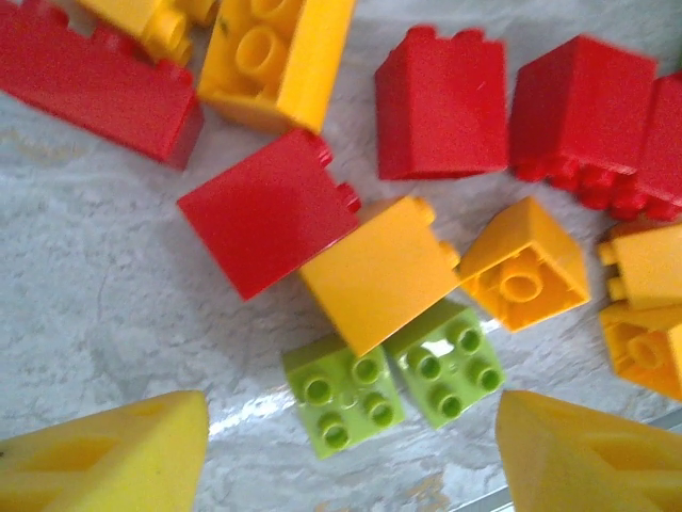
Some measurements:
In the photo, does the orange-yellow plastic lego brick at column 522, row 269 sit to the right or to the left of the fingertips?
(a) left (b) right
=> (b)
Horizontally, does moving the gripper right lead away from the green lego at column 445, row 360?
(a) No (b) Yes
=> (a)
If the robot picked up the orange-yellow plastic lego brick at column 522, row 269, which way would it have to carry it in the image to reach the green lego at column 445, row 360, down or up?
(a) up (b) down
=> (b)
